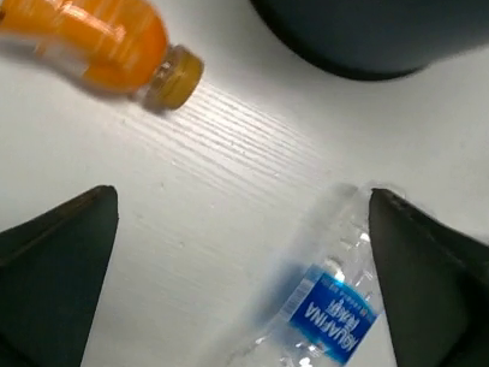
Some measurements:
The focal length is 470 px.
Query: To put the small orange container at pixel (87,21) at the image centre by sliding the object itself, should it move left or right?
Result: right
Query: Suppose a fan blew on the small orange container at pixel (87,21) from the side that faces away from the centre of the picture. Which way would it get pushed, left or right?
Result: right
